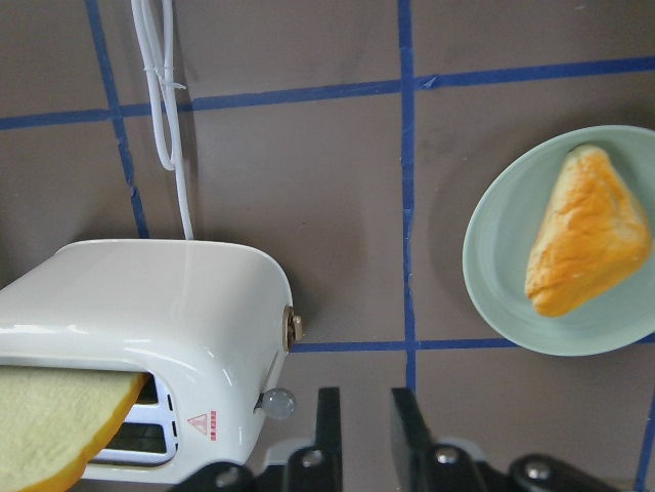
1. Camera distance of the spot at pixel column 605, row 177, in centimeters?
Looks like 34.6cm.
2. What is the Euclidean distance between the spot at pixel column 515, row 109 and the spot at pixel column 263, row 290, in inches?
It comes to 9.7in.
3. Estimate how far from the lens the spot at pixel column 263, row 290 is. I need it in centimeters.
About 38.1cm.
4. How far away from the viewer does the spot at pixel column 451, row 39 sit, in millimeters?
It's about 356mm away.
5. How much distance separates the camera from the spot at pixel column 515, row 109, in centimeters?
The spot at pixel column 515, row 109 sits about 37.1cm away.
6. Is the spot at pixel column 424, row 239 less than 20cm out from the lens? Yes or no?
no
